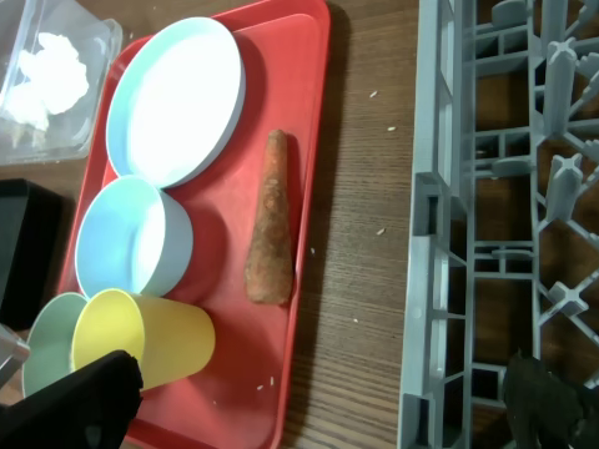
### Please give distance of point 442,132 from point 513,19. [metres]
0.114 m

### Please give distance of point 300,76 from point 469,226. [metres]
0.203 m

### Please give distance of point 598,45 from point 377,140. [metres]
0.147 m

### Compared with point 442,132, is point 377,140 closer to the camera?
nope

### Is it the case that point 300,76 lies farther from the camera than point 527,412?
yep

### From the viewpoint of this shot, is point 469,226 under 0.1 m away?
nope

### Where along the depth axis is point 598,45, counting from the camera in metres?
0.227 m

